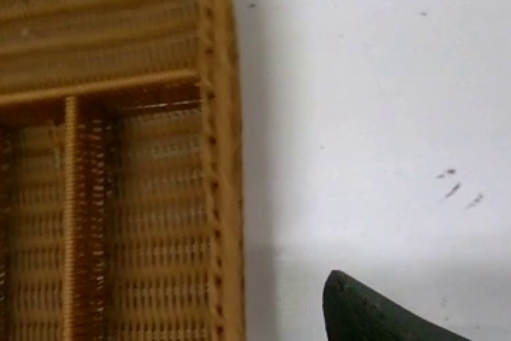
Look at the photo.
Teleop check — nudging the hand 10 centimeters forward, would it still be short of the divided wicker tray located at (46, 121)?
Yep
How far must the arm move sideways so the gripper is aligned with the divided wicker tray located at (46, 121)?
9.5 centimeters to the left
